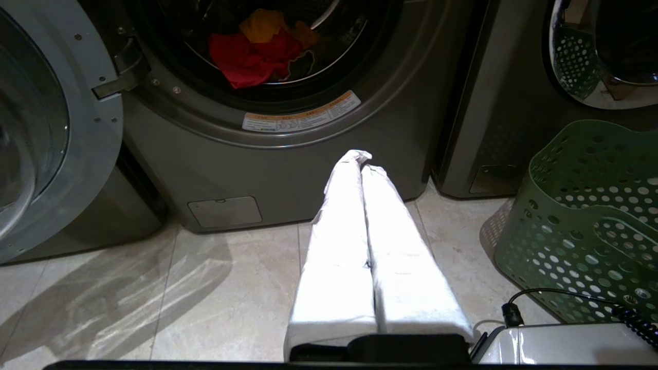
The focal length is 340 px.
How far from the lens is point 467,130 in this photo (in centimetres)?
73.5

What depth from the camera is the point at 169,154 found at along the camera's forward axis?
2.156ft

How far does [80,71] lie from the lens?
1.470 ft

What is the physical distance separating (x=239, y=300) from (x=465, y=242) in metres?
0.557

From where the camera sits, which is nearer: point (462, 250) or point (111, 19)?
point (111, 19)

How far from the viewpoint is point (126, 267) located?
2.745 feet

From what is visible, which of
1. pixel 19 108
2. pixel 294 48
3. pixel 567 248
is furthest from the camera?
pixel 294 48

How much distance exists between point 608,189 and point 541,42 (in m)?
0.359

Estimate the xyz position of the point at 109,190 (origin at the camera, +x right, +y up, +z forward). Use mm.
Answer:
(-477, -11, 730)

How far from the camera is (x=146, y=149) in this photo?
64.1cm

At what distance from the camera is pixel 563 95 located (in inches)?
25.83

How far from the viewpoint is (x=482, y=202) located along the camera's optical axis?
906mm

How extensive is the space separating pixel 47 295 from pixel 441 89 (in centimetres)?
101.0

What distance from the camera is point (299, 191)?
79.4cm

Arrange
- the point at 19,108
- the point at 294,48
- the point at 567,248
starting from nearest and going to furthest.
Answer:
the point at 19,108
the point at 567,248
the point at 294,48

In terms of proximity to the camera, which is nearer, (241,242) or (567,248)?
(567,248)

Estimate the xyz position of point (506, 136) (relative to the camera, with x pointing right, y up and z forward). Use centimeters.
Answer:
(38.7, 10.8, 73.9)

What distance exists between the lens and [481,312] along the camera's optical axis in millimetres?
723

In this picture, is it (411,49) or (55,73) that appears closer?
(55,73)

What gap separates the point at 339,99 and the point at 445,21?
0.226 meters

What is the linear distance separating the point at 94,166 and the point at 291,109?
345 millimetres

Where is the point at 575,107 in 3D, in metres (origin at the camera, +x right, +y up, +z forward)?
(0.500, 0.160, 0.683)

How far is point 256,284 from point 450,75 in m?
0.613
